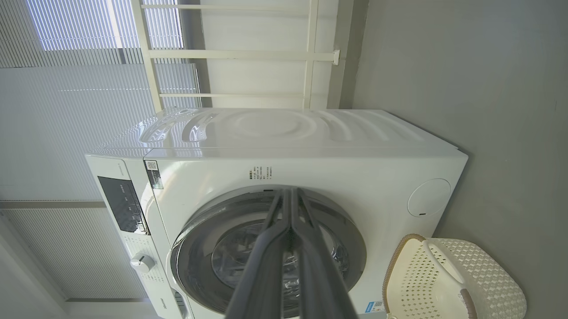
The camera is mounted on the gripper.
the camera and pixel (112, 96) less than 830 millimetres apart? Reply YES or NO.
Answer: NO
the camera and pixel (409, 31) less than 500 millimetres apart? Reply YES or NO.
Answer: NO
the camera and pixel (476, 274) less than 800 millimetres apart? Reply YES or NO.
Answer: YES
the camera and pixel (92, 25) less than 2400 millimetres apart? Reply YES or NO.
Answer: YES
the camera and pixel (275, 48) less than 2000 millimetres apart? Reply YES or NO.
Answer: YES
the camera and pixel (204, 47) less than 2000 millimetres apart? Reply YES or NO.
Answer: YES
